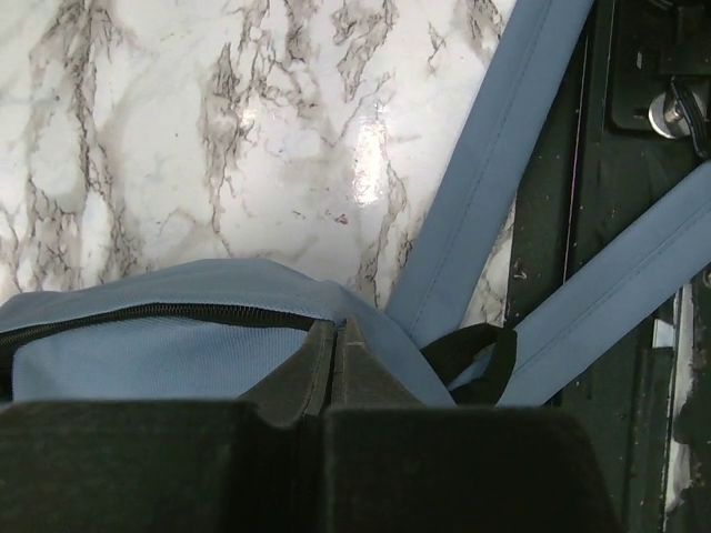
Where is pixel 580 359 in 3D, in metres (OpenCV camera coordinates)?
(0.129, 0.051, 0.252)

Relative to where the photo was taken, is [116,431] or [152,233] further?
[152,233]

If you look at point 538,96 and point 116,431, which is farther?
point 538,96

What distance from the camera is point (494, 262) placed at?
26.8cm

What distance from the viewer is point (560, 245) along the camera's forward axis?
0.26m

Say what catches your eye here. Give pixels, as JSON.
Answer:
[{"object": "zipper", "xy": [154, 311]}]

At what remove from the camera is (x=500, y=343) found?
0.25 m

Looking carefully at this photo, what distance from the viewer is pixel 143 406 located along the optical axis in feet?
0.11

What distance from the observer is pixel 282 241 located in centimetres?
29.1

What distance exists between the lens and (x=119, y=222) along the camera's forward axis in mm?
313

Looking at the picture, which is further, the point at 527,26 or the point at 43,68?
the point at 43,68

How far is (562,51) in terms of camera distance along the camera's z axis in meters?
0.27

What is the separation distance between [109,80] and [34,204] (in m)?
0.11

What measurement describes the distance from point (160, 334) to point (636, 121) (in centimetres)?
29.6

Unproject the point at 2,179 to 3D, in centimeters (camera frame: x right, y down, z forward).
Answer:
(-27.4, -7.1, 33.1)

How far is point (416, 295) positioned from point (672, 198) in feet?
0.52

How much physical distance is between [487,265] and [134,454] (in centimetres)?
25.7

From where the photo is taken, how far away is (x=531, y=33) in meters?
0.27
